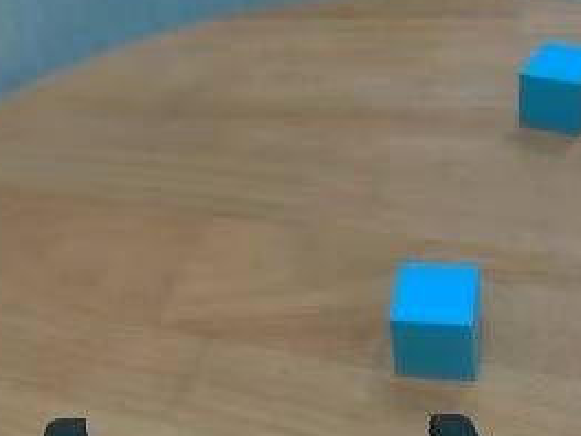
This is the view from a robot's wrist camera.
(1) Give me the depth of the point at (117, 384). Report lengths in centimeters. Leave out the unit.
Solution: 35.6
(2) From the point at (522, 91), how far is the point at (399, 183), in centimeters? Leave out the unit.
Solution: 7.5
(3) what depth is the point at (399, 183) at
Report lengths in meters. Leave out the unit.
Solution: 0.425
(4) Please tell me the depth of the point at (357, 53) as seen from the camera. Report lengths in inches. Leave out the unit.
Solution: 20.6
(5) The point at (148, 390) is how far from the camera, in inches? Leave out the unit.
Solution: 13.8
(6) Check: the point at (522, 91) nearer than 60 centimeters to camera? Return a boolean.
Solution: True
